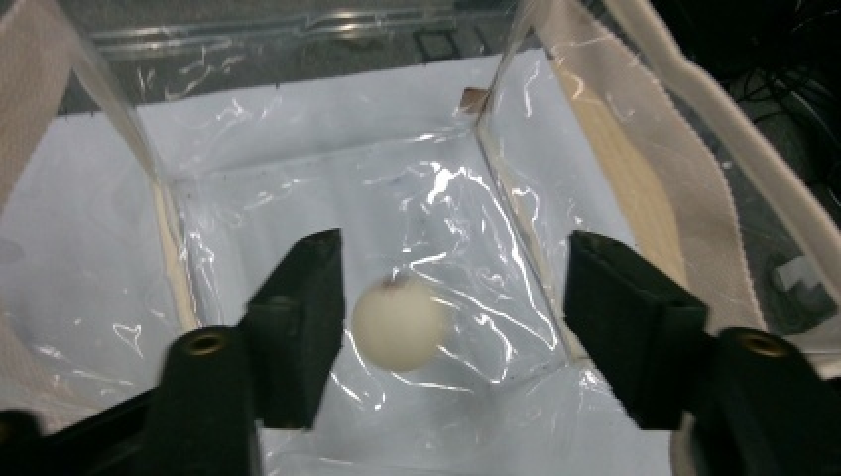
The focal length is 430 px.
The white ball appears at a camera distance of 28.7 cm.
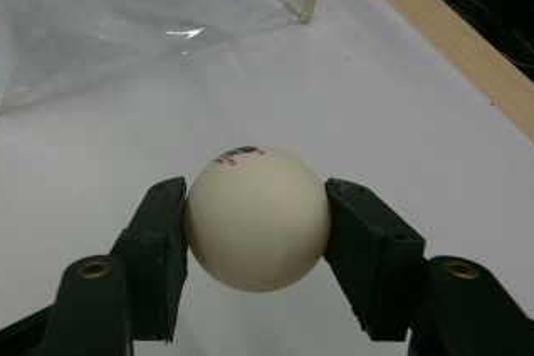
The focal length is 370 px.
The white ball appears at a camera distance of 7.2 cm.
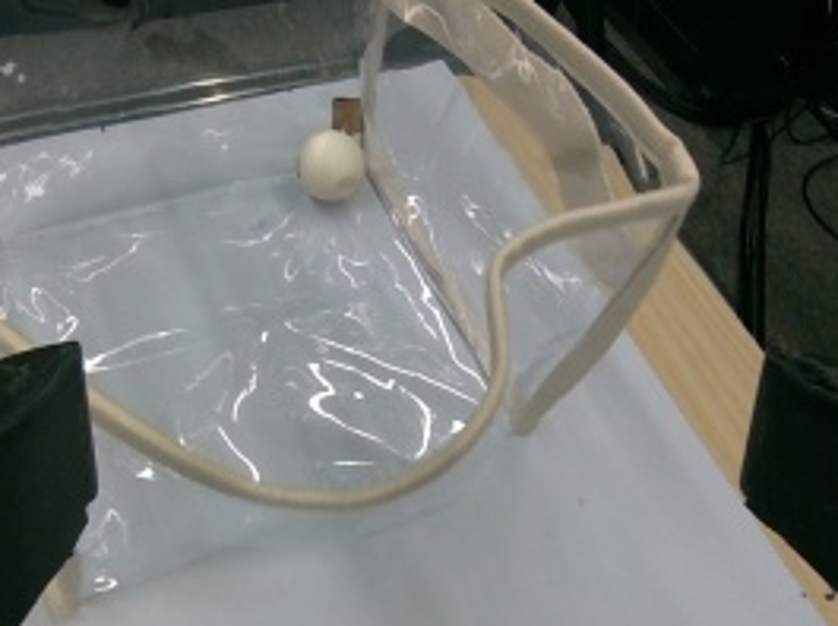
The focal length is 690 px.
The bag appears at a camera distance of 36.9 cm.
